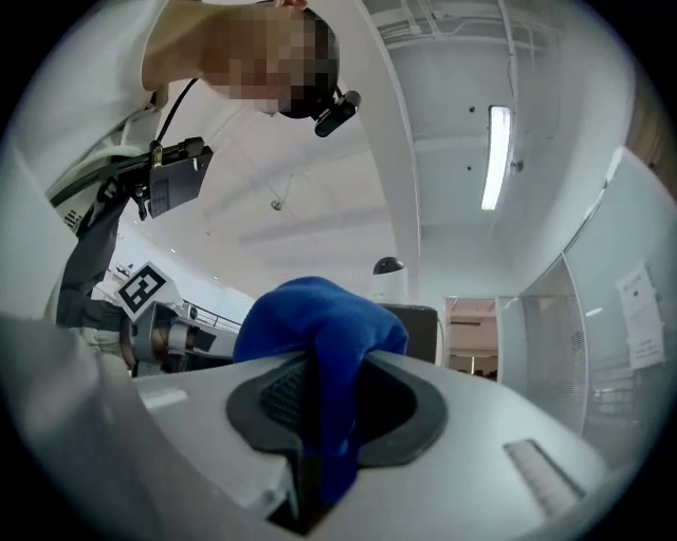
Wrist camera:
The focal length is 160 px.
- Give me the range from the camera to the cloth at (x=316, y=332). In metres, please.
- 0.10 m.
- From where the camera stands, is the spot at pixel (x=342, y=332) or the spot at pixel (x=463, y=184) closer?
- The spot at pixel (x=342, y=332).
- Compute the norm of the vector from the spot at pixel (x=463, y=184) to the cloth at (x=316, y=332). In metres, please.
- 3.25 m.
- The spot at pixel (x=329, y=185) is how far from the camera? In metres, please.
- 2.50 m.
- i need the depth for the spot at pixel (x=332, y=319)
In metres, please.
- 0.10 m.
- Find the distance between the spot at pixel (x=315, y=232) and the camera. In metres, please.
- 3.30 m.
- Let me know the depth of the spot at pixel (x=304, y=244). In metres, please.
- 3.64 m.
